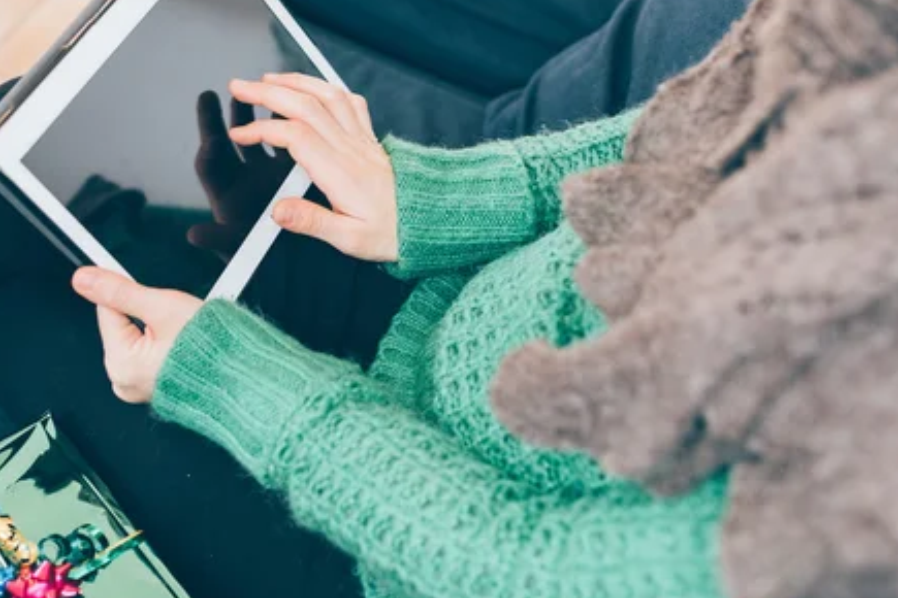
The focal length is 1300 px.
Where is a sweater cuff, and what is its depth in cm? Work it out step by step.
Pixel: (240, 382)
Edges: (166, 359), (302, 403)
Apparent size = √((302 - 166)² + (403 - 359)²) = 143 px
Actual size ≈ 7.1 cm
Depth = focal length × actual size / apparent size = 1300 × 7.1 / 143 = 64.5 cm
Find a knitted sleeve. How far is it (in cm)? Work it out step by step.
Pixel: (490, 192)
Edges: (399, 231), (638, 112)
Apparent size = √((638 - 399)² + (231 - 112)²) = 267 px
Actual size ≈ 15.3 cm
Depth = focal length × actual size / apparent size = 1300 × 15.3 / 267 = 74.5 cm
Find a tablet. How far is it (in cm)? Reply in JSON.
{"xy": [157, 104], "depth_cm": 69.6}
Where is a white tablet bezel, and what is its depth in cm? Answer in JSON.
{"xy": [98, 54], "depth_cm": 66.4}
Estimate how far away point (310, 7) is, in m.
1.01
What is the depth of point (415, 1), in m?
0.96
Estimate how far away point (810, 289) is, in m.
0.46
